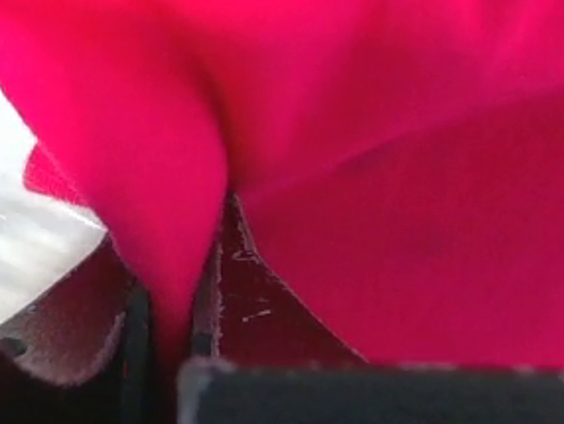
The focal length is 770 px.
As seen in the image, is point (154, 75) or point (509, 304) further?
point (509, 304)

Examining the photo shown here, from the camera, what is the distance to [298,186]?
145 millimetres

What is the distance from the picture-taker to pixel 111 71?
0.422 ft

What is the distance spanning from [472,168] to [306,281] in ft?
0.122

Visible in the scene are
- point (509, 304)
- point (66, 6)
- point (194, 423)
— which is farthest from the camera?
point (509, 304)

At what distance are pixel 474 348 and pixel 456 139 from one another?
0.136 feet

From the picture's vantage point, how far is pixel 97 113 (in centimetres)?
12.7

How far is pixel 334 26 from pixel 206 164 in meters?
0.033

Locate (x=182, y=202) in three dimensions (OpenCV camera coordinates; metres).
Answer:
(-0.017, -0.002, 0.129)

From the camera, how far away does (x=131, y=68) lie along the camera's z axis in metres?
0.130

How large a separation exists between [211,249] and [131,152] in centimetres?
2.6

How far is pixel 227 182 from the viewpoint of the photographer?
142mm

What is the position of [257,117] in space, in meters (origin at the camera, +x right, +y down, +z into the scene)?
(-0.004, -0.017, 0.138)

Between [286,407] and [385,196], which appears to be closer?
[286,407]

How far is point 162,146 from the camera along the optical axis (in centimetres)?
13.0

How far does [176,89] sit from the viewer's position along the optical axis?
13.3 centimetres

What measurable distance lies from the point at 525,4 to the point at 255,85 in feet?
0.158

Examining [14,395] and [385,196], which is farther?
[385,196]

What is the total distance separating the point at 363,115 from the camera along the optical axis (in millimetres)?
140

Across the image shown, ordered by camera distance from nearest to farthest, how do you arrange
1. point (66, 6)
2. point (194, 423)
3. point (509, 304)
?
point (194, 423) < point (66, 6) < point (509, 304)

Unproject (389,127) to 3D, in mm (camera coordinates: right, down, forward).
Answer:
(19, -16, 141)

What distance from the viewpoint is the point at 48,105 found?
128mm

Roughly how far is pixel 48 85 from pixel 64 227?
0.150ft
